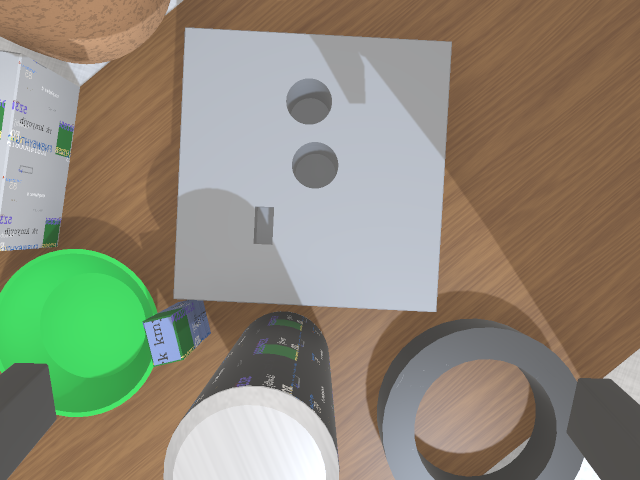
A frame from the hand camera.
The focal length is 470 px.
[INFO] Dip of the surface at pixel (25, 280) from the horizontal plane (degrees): 62 degrees
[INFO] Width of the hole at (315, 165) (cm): 2 centimetres
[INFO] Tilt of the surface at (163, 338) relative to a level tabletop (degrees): 0 degrees
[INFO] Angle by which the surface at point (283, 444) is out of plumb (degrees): 90 degrees
